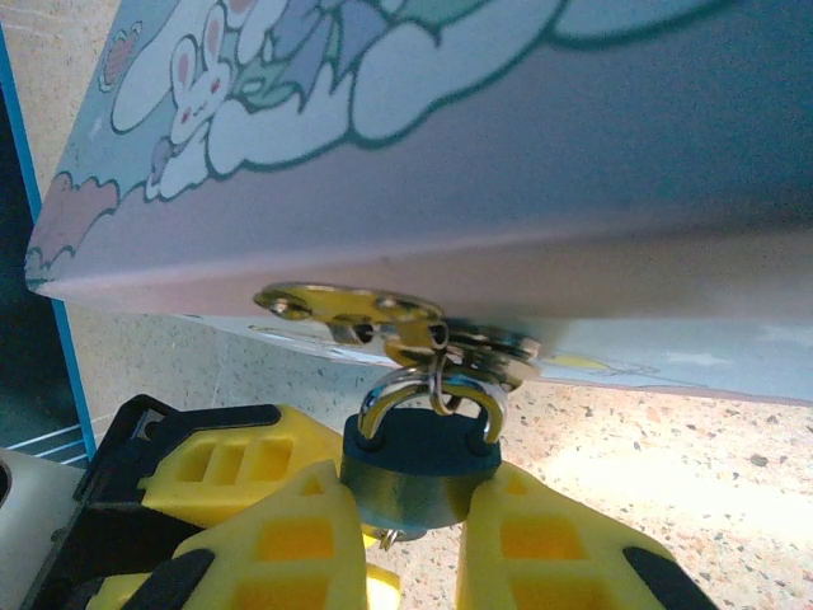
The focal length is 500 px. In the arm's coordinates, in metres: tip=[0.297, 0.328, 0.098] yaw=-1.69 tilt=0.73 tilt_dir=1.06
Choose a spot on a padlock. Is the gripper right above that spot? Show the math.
Padlock: pixel (416, 464)
Where the gripper would land: (587, 375)
Error right in the picture ≈ 0.009 m (as if seen from straight overhead; perspective puts the point's pixel left of the landing spot)
Error up in the picture ≈ 0.013 m (as if seen from straight overhead; perspective puts the point's pixel below the landing spot)
Picture right, in the arm's axes = (cos(yaw), sin(yaw)) = (cos(-1.69), sin(-1.69)) = (-0.119, -0.993)
Picture up, in the arm's axes = (-sin(yaw), cos(yaw)) = (0.993, -0.119)
Move = error right · picture right + error up · picture up = 0.009 · (-0.119, -0.993) + 0.013 · (0.993, -0.119) = (0.012, -0.010) m
Goal = tip + move = (0.297, 0.328) + (0.012, -0.010) = (0.309, 0.318) m
Distance to move = √(0.012² + (-0.010)²) = 0.016 m
Lined up (within 0.02 m)? 0.016 < 0.02, so yes
